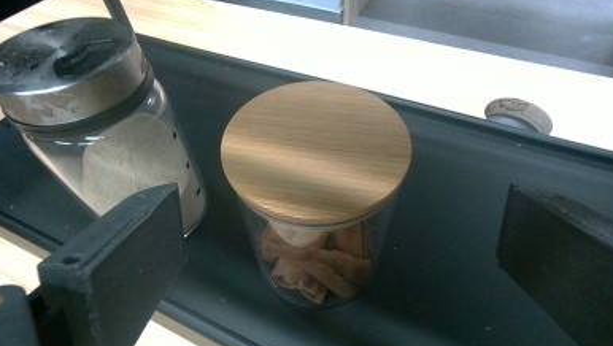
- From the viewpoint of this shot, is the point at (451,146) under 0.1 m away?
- no
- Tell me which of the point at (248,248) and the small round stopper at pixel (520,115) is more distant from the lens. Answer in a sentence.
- The small round stopper at pixel (520,115) lies farther out.
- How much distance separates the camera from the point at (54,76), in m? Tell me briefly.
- Roughly 0.113 m.
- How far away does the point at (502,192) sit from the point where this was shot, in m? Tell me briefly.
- 0.200 m.
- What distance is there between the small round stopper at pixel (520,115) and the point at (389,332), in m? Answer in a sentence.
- My estimate is 0.198 m.
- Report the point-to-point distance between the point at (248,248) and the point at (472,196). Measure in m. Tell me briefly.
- Around 0.131 m.
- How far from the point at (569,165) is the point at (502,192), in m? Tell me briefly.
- Approximately 0.050 m.
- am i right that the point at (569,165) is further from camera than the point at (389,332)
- yes
